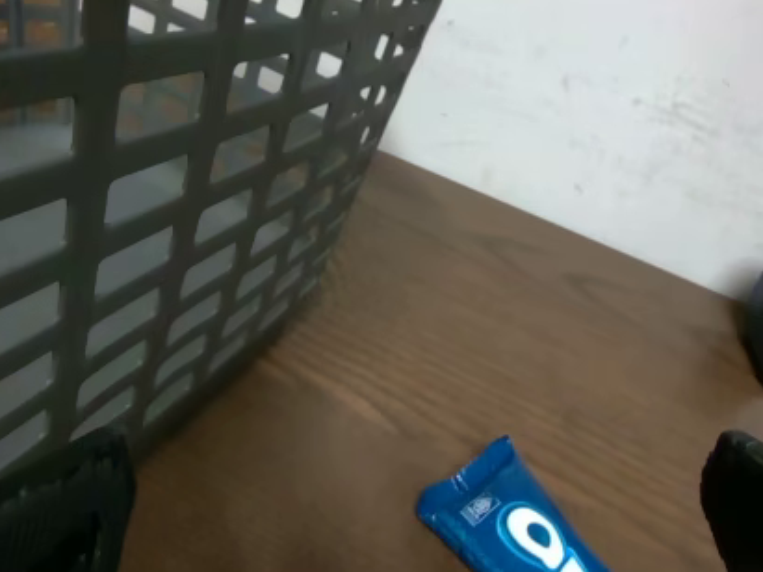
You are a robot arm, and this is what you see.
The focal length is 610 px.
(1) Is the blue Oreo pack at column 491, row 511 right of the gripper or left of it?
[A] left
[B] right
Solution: B
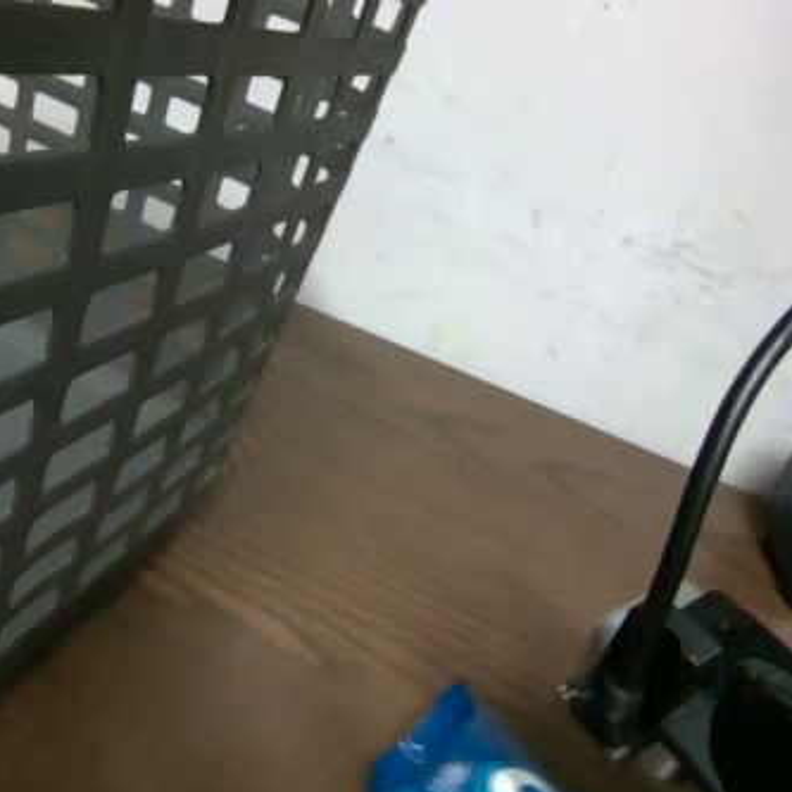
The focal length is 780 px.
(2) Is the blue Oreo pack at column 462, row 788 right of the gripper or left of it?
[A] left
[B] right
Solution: B
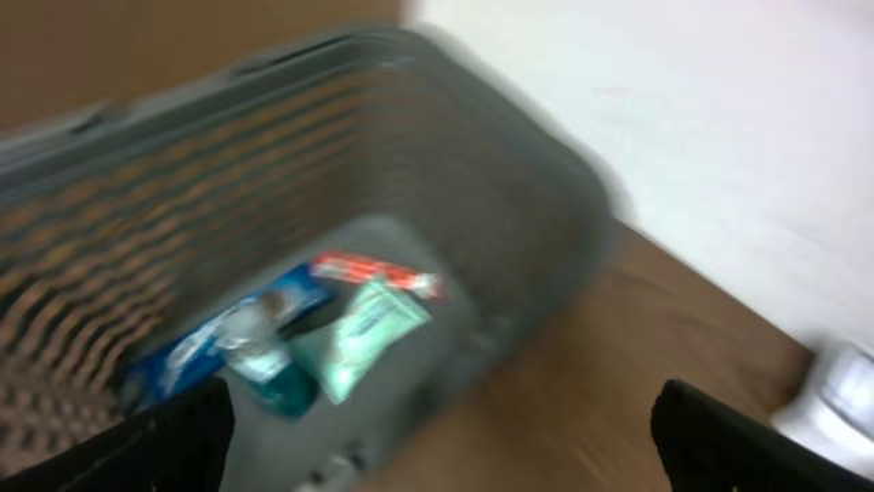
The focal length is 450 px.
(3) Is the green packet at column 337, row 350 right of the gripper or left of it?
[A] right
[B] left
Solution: B
